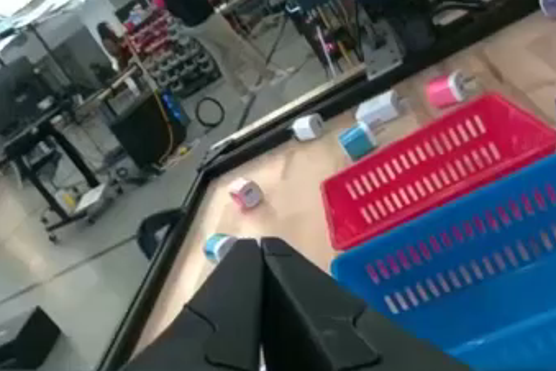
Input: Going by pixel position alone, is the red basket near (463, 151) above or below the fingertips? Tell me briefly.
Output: The red basket near (463, 151) appears above the fingertips in the shot.
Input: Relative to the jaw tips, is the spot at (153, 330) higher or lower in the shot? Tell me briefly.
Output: In the shot, the spot at (153, 330) appears lower than the jaw tips.
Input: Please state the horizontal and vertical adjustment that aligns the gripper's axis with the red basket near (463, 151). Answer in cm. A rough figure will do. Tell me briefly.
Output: The gripper should go 19 cm right and 8 cm down.
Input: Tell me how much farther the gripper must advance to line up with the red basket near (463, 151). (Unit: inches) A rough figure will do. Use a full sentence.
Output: To be level with the red basket near (463, 151), the gripper must still advance 12 in.
